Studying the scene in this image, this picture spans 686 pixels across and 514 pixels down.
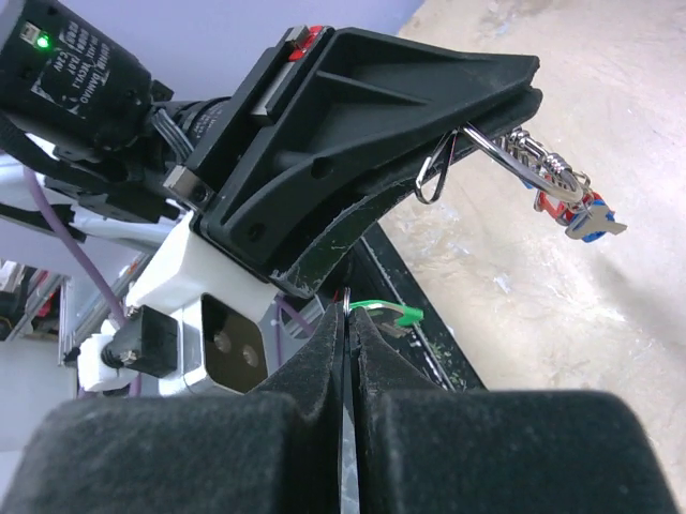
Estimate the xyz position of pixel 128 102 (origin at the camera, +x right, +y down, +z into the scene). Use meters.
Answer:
(-0.099, -0.072, 0.187)

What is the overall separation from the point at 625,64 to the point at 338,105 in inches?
14.20

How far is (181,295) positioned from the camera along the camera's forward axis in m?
0.155

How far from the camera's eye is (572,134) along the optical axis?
39.8 cm

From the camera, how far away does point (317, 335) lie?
0.345ft

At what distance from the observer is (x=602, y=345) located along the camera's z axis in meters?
0.330

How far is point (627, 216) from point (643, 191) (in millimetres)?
25

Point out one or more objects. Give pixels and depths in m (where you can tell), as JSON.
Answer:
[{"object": "green-tagged key", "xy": [384, 312]}, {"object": "beige worktop", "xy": [600, 322], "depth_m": 0.336}, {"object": "keyring", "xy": [434, 176]}]

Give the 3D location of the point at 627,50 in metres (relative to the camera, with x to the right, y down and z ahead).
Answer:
(0.260, -0.198, 0.389)

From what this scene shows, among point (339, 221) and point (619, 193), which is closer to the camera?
point (339, 221)

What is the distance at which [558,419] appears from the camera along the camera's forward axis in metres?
0.032

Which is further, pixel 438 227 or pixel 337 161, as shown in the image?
pixel 438 227

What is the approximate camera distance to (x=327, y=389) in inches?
2.81

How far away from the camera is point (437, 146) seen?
0.153 m

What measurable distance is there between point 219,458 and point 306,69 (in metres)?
0.162

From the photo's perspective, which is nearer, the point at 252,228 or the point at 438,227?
the point at 252,228

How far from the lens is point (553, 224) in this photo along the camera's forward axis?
384 millimetres

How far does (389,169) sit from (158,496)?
14.2cm
